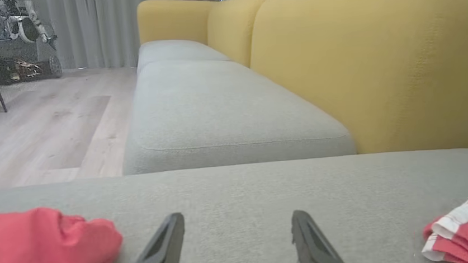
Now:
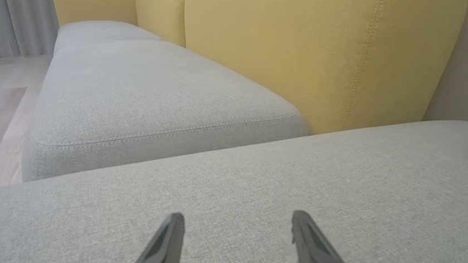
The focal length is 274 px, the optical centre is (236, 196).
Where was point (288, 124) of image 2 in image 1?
[337, 143]
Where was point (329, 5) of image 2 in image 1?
[383, 41]
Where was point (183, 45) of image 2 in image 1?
[248, 65]
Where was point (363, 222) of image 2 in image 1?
[381, 220]
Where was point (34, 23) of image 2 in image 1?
[119, 40]
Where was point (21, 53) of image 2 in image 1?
[105, 66]
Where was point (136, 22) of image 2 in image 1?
[206, 41]
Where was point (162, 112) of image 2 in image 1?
[232, 128]
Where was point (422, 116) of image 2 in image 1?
out of view
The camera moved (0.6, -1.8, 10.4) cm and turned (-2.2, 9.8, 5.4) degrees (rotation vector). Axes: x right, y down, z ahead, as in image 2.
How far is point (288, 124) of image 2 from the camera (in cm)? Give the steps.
In image 1: (337, 143)
Lens distortion: small
Corrected for the turn = (337, 143) rotated by (2.2, -9.8, -5.4) degrees = (282, 128)
Shift in x = 282 - 288 = -6 px, too small to triangulate
Depth ~ 58.4 cm
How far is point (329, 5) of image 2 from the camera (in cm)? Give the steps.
In image 1: (383, 41)
Lens distortion: too large to triangulate
Depth ~ 54.8 cm
